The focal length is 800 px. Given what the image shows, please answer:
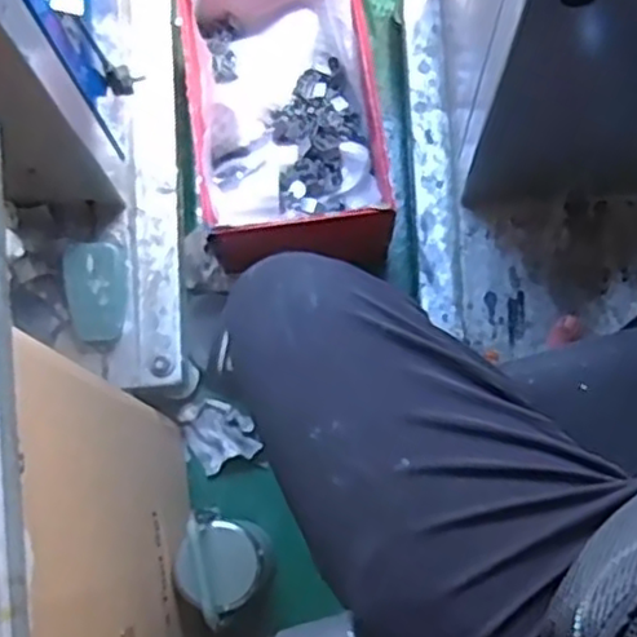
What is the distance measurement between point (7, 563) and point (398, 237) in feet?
2.87

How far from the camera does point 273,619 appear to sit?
42.20 inches

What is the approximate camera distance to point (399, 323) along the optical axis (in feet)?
1.85

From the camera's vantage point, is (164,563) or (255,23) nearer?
(164,563)

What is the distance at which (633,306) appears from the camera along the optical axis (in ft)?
3.30

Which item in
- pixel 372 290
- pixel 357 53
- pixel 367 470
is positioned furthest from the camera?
pixel 357 53

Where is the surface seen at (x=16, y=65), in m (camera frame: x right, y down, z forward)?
(-0.262, -0.218, 0.725)

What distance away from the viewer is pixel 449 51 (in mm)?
1121

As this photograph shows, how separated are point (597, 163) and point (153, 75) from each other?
61.0 cm

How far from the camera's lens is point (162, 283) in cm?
104.3

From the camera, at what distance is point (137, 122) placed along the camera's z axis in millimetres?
1134

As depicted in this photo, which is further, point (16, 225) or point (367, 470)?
point (16, 225)

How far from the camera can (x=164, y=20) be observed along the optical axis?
3.742ft

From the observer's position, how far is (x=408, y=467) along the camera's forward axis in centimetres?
49.7

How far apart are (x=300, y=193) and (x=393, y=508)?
68.0 cm

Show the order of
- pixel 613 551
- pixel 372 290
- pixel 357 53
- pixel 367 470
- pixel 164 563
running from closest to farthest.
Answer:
pixel 613 551
pixel 367 470
pixel 372 290
pixel 164 563
pixel 357 53

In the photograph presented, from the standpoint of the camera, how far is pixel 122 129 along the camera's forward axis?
108.3 cm

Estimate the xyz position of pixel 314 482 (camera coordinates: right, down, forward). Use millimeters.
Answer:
(-2, 108, 522)

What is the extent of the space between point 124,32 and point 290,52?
8.81 inches

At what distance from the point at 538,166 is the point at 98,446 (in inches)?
24.86

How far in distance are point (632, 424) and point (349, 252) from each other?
624 mm

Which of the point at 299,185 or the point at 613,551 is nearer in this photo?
the point at 613,551

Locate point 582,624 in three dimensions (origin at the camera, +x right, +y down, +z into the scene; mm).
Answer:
(137, 159, 399)
